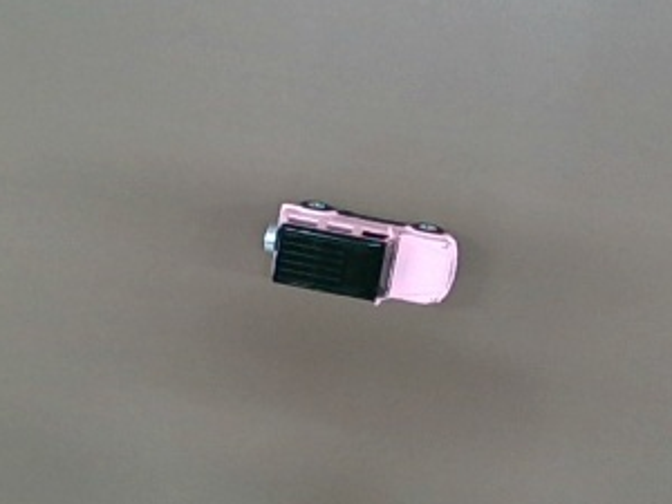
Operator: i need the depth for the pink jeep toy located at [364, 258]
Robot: That's 57.3 cm.
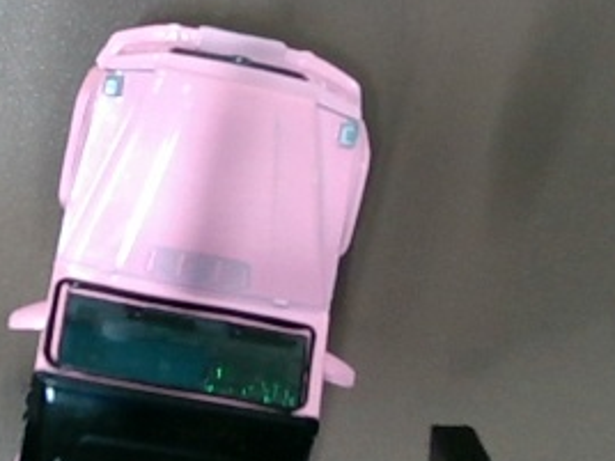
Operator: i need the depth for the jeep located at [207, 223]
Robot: That's 14.5 cm.
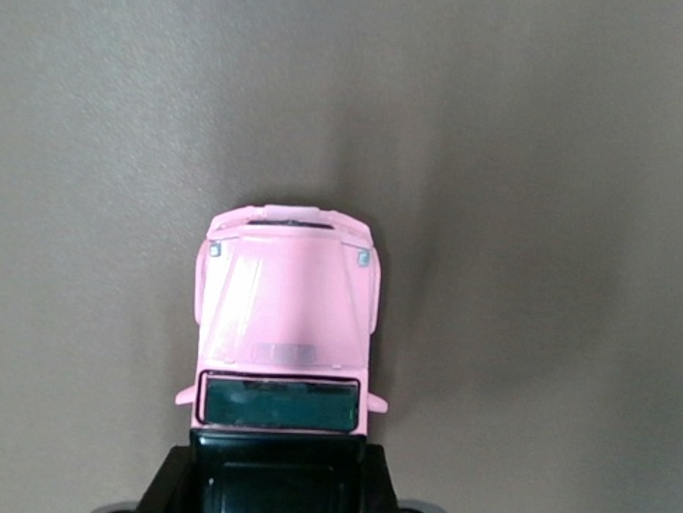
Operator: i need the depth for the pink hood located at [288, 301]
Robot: That's 13.8 cm.
